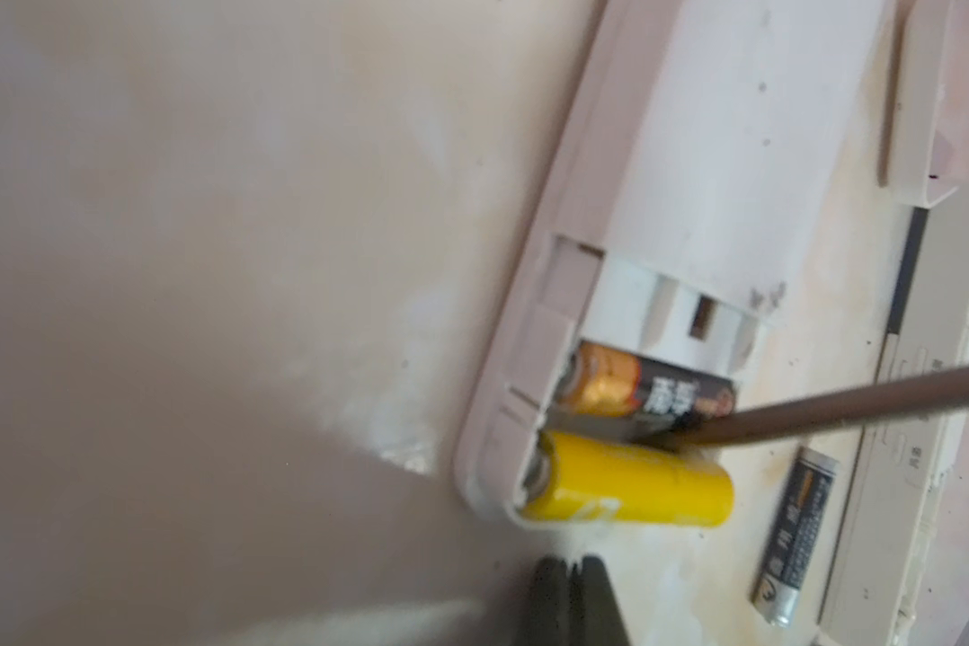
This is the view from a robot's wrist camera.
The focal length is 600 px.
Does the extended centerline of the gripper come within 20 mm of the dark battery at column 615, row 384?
no
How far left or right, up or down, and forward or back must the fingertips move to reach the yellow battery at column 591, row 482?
4 mm right / 25 mm up / 2 mm back
